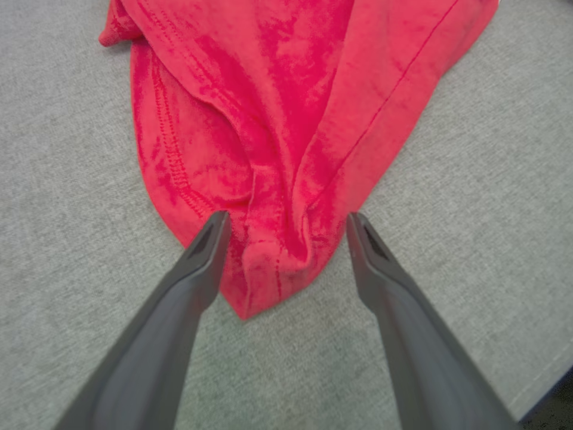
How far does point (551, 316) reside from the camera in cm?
10.6

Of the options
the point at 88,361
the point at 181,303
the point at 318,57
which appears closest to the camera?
the point at 181,303

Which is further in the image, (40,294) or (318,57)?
(318,57)

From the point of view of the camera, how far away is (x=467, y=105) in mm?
141

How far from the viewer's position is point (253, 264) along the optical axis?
3.96 inches

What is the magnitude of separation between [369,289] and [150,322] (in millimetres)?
57

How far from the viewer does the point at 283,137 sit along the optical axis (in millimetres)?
116

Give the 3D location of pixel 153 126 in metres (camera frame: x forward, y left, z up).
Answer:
(0.125, 0.059, 0.039)

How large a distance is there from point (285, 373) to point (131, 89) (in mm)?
141

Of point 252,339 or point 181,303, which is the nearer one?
point 181,303

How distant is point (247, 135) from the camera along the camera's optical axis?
120 mm

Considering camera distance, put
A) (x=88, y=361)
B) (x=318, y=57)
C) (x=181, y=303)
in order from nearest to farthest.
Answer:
(x=181, y=303) < (x=88, y=361) < (x=318, y=57)

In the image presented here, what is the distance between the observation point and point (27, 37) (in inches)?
6.35

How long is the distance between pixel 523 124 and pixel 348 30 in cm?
9.6

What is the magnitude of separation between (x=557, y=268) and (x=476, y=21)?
0.131 m

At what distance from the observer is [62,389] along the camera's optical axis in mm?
93

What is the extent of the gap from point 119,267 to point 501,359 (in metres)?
0.140

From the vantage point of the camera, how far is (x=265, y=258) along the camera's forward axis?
101 millimetres

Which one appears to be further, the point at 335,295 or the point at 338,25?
the point at 338,25

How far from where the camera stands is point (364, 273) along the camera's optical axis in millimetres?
84

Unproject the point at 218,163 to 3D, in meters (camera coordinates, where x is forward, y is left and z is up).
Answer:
(0.121, 0.028, 0.022)

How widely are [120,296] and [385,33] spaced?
15.9cm

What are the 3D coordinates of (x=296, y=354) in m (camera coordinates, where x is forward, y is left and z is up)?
(0.100, -0.003, -0.047)
